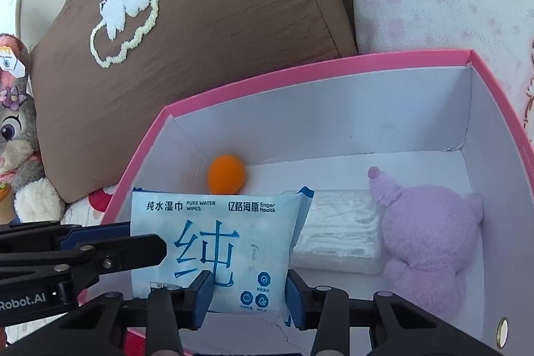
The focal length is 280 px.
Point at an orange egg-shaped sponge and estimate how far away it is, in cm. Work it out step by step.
Location: (227, 174)
Opposite edges: (207, 174), (246, 174)
Size in pixels = 246 - 207 = 39 px
Physical size: about 4.2 cm
Distance from the camera = focal length * physical size / size in pixels = 280 * 4.2 / 39 = 30.2 cm
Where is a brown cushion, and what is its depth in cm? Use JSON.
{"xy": [212, 30], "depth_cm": 19.8}
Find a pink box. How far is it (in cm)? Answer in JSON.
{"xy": [324, 66], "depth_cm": 18.1}
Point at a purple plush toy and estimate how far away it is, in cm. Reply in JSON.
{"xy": [429, 247], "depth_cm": 14.7}
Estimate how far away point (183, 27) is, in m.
0.202
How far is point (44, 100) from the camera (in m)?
0.395
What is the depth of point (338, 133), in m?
0.237
